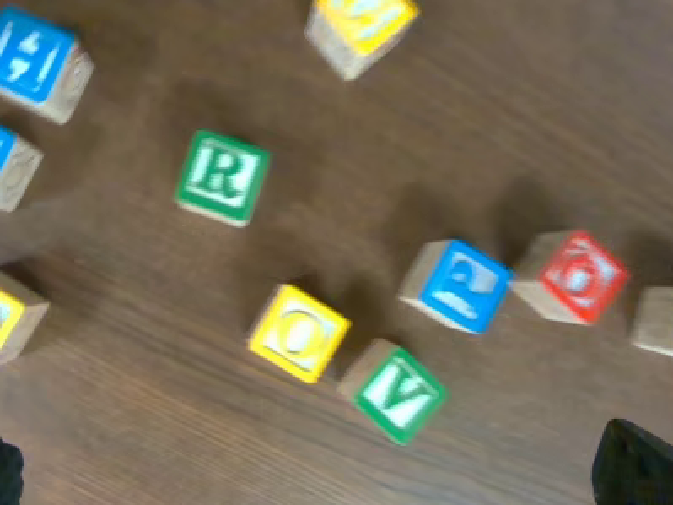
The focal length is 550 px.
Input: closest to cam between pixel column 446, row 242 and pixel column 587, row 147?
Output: Pixel column 446, row 242.
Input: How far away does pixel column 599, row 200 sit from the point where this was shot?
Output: About 28.1 centimetres.
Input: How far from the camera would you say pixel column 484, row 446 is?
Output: About 26.5 centimetres.
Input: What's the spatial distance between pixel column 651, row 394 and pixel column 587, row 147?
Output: About 12.6 centimetres.
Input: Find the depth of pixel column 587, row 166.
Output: About 28.1 centimetres.
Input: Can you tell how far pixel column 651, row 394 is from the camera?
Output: About 28.1 centimetres.
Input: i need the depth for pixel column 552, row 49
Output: About 28.1 centimetres.
